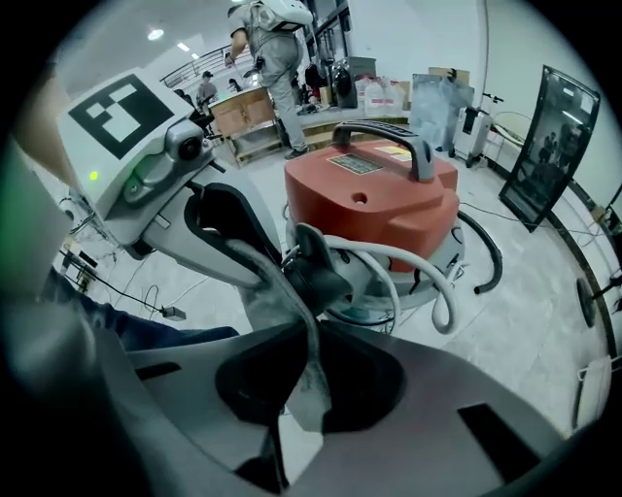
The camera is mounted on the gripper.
Length of the straight line joining the spot at pixel column 328, row 179 and the red vacuum at pixel column 375, row 198 in millimetres? Reply in plain English.
Answer:
approx 50 millimetres
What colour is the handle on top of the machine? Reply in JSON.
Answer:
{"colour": "dark grey"}
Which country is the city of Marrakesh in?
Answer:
Morocco
Is it the spot at pixel column 185, row 184 or the spot at pixel column 264, row 160 that's closer to the camera? Reply in plain English.
Answer:
Going with the spot at pixel column 185, row 184.
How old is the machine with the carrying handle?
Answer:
I can't tell its age from the photo.
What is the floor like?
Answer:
The floor is pale and smooth, with cables lying on it.
Depth of the red vacuum at pixel column 375, row 198 from the viewer in millimetres? Reply in plain English.
Answer:
Depth: 110 millimetres.
